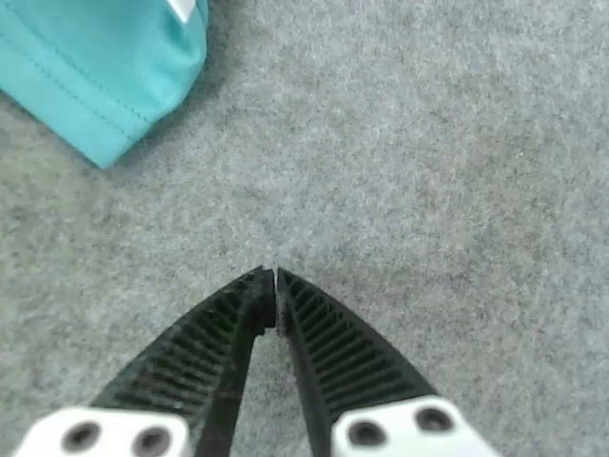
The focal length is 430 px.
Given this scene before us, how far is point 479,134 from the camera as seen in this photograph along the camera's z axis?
0.155 metres

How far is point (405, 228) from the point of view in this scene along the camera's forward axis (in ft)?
0.489

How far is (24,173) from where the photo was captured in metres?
0.133

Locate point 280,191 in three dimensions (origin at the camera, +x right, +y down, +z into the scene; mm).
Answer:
(-6, -10, 143)

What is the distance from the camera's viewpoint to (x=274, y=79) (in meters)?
0.146

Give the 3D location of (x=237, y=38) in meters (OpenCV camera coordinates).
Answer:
(-0.021, -0.061, 0.145)

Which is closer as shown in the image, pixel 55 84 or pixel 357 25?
pixel 55 84

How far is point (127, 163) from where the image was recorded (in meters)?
0.137

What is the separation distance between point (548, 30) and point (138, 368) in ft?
0.586

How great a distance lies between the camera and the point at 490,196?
0.506 feet

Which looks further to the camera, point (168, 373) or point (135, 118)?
point (135, 118)

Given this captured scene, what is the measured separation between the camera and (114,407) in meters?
0.079

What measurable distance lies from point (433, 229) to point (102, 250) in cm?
10.9

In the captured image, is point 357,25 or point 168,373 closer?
point 168,373

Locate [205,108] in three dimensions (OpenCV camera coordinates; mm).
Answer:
(-31, -37, 142)

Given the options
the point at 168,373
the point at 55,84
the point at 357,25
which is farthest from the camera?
the point at 357,25

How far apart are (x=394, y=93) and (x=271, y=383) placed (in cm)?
10.6

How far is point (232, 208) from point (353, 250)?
4.3 cm

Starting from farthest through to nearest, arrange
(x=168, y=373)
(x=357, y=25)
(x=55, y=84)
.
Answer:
(x=357, y=25) → (x=55, y=84) → (x=168, y=373)

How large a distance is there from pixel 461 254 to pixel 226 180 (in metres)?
0.084

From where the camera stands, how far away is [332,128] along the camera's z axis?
0.148 meters

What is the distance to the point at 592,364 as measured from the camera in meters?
0.155

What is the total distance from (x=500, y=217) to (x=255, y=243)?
0.087 meters
